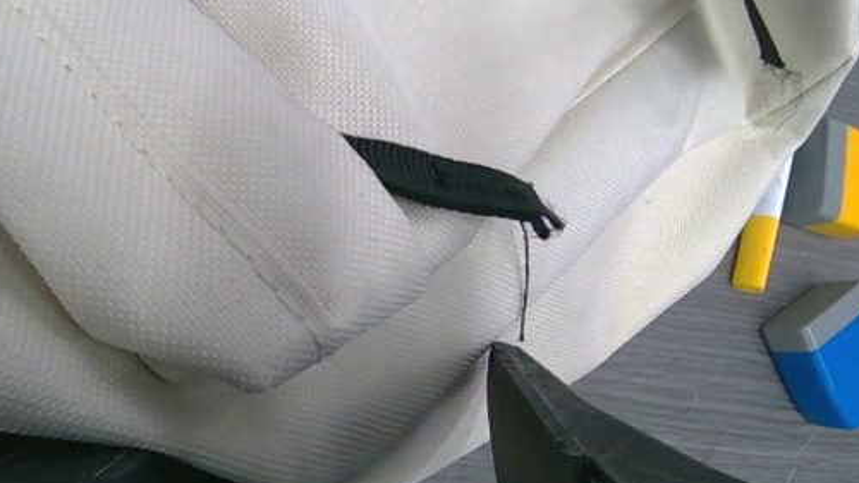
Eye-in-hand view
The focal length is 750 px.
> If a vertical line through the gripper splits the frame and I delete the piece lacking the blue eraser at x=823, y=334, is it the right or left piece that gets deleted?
left
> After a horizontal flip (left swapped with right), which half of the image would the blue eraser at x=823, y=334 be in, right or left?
left
